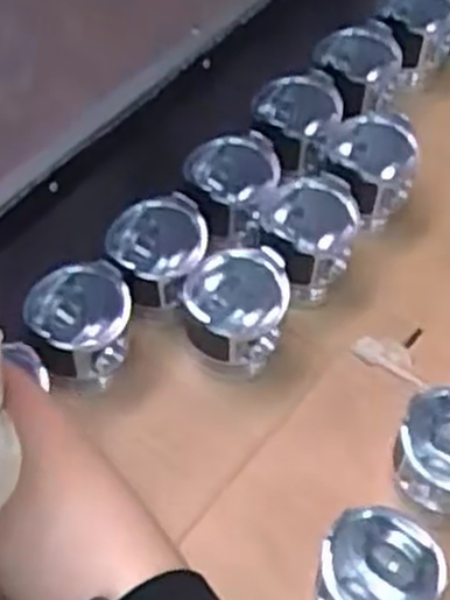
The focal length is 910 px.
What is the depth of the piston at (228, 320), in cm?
75.2
